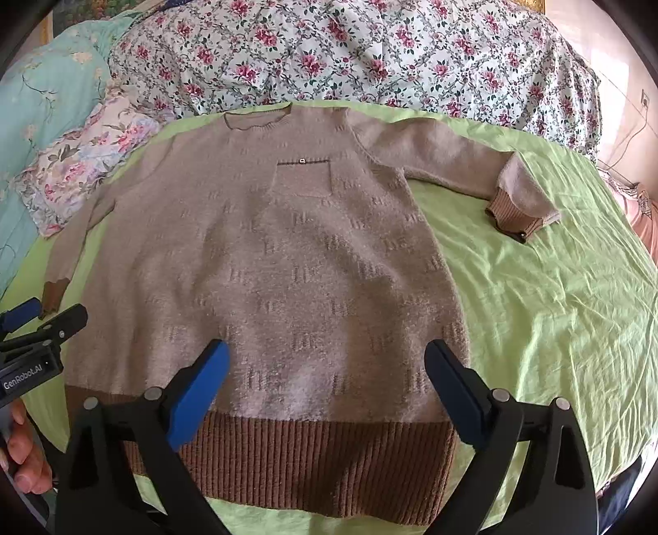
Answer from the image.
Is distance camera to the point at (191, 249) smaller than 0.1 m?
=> No
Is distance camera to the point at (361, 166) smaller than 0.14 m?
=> No
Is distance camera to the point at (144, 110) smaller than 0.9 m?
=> Yes
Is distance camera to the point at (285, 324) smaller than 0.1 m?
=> No
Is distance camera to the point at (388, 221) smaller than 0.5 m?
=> Yes
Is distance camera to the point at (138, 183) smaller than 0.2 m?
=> No
